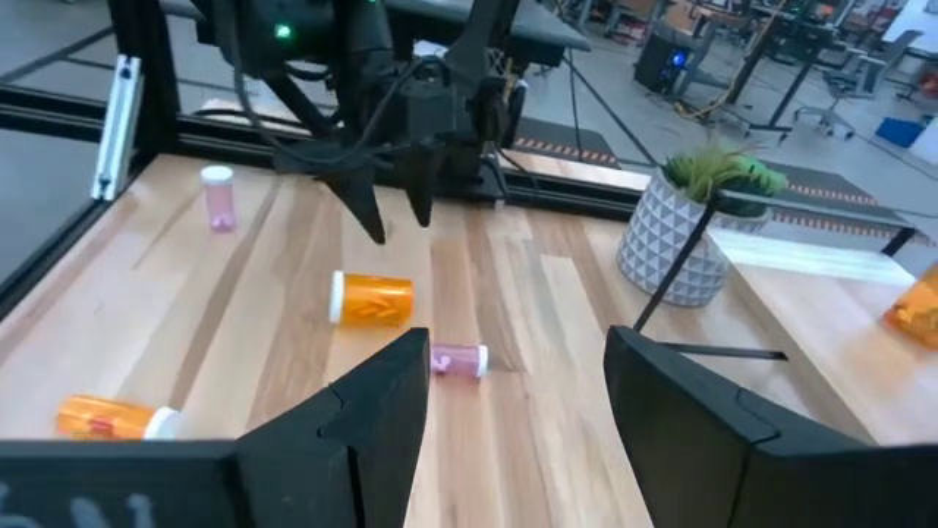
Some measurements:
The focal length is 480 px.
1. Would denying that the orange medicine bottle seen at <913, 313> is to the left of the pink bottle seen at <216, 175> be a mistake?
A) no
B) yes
A
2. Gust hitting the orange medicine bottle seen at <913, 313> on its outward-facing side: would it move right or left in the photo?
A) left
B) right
A
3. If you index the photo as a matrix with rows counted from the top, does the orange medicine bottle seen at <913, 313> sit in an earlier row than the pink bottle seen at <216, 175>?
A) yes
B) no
B
